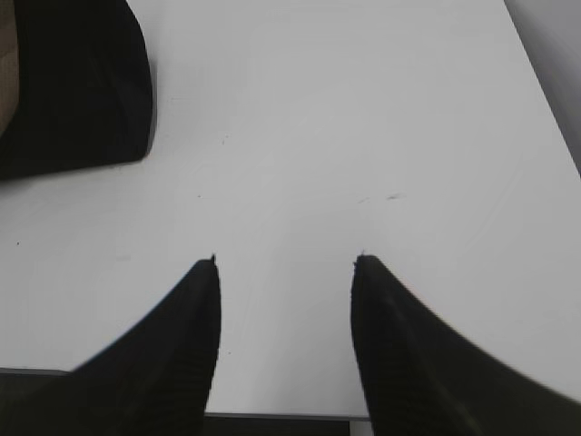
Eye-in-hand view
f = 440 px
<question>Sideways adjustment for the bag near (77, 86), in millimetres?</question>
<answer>161 mm to the left.</answer>
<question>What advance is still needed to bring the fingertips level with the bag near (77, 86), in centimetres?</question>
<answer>26.4 cm.</answer>
